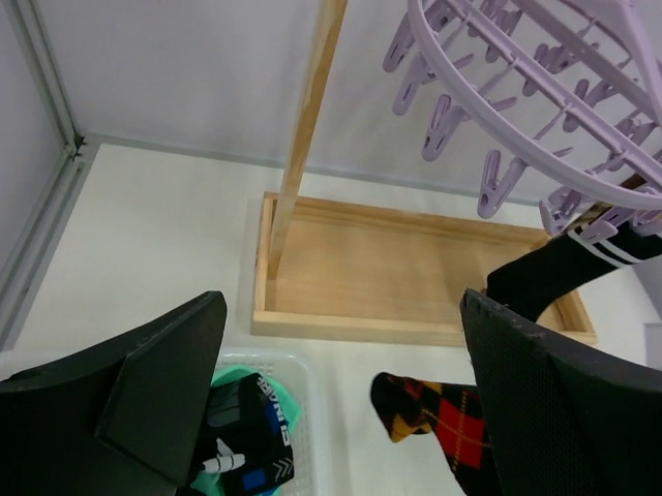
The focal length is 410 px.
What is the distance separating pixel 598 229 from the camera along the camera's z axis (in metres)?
0.394

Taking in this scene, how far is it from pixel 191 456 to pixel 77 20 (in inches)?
27.26

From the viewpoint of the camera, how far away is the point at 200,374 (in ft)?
0.408

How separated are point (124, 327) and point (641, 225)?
61.6cm

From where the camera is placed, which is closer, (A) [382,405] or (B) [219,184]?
(A) [382,405]

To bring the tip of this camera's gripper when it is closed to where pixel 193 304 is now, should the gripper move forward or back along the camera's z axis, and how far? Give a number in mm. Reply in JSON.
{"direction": "back", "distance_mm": 21}

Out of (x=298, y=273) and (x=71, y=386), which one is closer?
(x=71, y=386)

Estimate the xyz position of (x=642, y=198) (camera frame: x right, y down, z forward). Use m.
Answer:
(0.230, -0.037, 0.300)

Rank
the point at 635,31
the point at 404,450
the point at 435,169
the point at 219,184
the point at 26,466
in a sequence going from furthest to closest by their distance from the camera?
1. the point at 435,169
2. the point at 219,184
3. the point at 404,450
4. the point at 635,31
5. the point at 26,466

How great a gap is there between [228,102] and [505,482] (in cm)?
71.4

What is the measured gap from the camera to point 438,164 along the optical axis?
2.766 ft

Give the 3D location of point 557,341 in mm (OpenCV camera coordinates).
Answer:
(52, 22, 94)

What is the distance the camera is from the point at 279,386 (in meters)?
0.480

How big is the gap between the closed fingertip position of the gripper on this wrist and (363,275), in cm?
54.1

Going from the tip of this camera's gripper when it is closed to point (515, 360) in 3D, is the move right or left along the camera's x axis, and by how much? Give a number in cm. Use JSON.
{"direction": "right", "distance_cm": 4.4}

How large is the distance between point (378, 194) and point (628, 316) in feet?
1.810

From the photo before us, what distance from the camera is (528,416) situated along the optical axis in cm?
9.5

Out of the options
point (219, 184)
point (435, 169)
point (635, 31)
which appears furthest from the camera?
point (435, 169)

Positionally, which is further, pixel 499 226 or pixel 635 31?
pixel 499 226

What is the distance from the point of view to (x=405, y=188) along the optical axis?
0.853m

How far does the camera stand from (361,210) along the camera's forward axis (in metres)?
0.714

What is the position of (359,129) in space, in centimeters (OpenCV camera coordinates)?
(4.4, -22.4, 76.1)

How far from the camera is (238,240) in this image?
67.4 centimetres

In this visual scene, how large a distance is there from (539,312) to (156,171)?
26.10 inches

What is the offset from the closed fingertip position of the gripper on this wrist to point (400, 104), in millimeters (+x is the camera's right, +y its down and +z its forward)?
(61, -158, 240)

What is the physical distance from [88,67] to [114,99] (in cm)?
6.1

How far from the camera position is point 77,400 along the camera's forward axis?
0.224 feet
